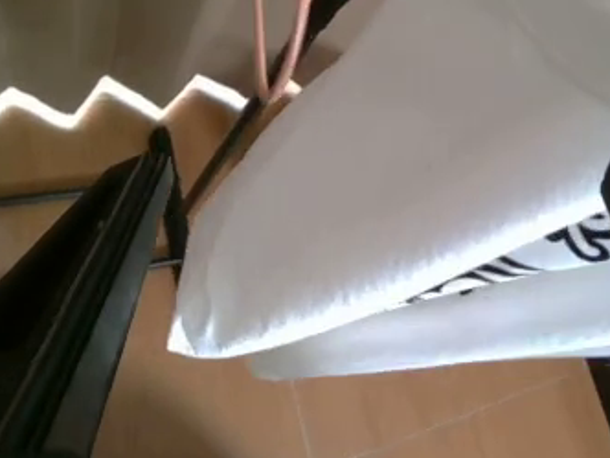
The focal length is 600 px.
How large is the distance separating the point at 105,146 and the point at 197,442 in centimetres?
63.7

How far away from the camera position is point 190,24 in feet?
3.579

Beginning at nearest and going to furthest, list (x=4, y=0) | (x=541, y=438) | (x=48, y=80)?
1. (x=4, y=0)
2. (x=48, y=80)
3. (x=541, y=438)

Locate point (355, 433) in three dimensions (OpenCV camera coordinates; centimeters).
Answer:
(11.0, 43.3, 129.0)

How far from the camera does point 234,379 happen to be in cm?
123.6

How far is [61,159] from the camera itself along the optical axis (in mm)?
1256

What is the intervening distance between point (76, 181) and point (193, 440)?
566mm

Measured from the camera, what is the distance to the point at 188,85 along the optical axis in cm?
132.3

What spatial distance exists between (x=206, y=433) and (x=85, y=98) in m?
0.726

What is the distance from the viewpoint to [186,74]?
127.3 centimetres

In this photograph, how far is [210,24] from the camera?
43.46 inches

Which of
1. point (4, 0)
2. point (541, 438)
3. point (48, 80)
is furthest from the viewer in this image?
point (541, 438)

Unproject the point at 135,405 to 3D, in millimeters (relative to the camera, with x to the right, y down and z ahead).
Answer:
(-314, 327, 1153)

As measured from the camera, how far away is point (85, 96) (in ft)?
4.161

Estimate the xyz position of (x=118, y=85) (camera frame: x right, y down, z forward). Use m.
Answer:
(-0.391, -0.303, 1.268)

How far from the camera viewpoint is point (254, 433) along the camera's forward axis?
1.213 metres

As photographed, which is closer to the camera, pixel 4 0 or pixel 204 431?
pixel 4 0

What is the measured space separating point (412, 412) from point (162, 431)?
1.799 ft

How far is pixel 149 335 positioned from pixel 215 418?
207 millimetres

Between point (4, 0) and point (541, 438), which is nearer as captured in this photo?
point (4, 0)

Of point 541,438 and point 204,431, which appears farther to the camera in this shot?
point 541,438

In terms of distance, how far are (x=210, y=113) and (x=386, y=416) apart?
804mm

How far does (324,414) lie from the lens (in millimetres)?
1280
